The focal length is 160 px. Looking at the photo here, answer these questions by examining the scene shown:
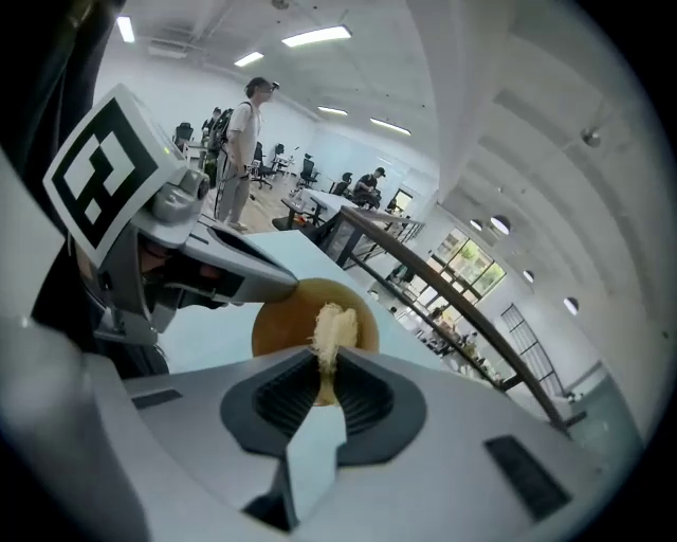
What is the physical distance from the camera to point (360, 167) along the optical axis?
450.8 cm

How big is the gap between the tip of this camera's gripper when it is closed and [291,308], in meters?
0.046

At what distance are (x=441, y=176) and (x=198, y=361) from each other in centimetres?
404.4

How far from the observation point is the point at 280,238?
836 mm

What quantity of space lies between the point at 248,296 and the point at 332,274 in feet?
2.228

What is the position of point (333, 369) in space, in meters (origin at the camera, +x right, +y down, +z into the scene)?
(0.003, 0.068, 0.099)

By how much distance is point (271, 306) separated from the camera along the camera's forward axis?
0.141 meters

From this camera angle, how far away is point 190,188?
3.38 inches

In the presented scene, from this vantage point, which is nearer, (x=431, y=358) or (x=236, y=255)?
(x=236, y=255)

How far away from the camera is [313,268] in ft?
2.507

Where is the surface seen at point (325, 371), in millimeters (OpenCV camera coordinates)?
(-3, 70, 99)

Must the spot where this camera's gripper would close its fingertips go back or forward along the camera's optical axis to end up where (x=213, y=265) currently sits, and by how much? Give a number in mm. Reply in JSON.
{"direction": "back", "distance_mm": 20}

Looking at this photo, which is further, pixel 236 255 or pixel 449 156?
pixel 449 156

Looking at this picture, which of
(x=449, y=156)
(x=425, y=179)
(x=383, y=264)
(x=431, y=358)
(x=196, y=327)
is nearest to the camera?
(x=196, y=327)

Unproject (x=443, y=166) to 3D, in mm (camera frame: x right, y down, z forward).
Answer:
(1961, -1782, 2130)

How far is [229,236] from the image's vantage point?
129 mm

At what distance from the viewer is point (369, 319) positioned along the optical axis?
13.5 cm

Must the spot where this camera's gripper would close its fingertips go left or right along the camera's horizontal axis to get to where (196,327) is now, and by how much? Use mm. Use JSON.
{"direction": "left", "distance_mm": 348}

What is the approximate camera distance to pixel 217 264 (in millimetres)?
88

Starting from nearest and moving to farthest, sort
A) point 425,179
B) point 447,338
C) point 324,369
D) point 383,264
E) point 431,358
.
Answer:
point 324,369 < point 431,358 < point 447,338 < point 383,264 < point 425,179

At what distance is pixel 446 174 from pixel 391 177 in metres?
1.827

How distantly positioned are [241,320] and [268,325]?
1.191 feet

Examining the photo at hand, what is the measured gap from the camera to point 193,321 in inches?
13.50

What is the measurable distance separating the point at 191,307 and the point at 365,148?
5.702 metres

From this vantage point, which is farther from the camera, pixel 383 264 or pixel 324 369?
pixel 383 264

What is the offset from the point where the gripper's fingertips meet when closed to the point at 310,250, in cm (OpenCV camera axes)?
(-10.2, -16.2, 77.1)

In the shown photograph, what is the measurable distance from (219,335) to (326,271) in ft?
1.757
